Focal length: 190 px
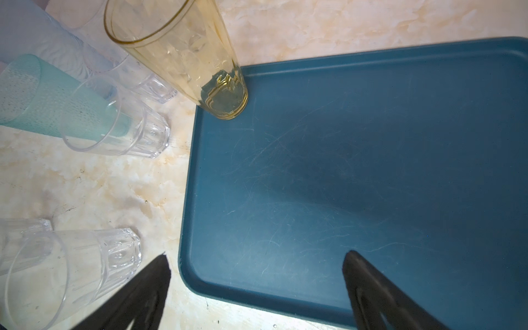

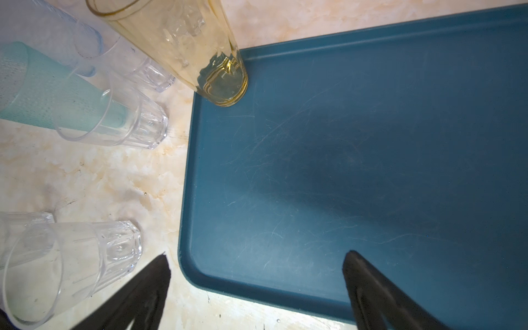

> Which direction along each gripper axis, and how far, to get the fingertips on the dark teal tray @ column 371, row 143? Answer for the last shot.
right: 118 mm, up: 15 mm, forward: 109 mm
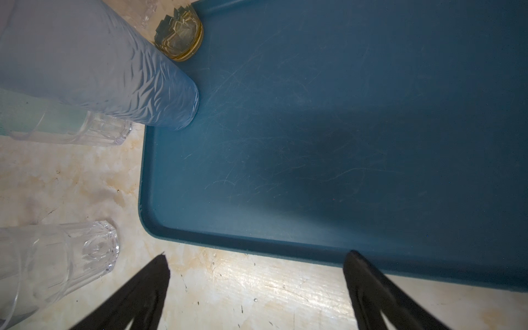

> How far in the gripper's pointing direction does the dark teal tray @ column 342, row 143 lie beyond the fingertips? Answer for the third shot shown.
89 mm
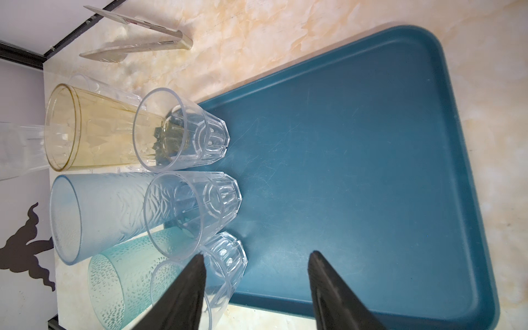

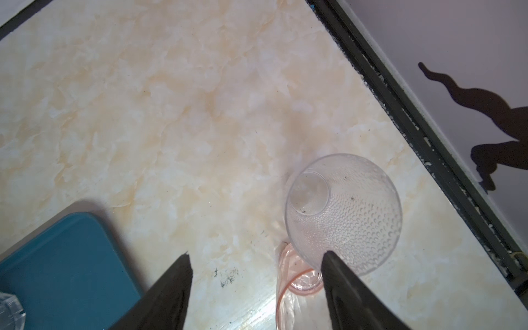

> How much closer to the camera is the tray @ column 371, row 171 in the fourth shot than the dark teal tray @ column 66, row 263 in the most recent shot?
32 mm
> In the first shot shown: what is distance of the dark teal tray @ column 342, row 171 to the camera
205 mm
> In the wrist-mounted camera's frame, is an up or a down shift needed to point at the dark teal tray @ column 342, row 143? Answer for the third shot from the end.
up
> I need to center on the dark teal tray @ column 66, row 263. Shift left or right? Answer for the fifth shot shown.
left
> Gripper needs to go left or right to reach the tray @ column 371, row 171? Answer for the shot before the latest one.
right
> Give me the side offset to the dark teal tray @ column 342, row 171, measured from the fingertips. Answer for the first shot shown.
right: 98 mm
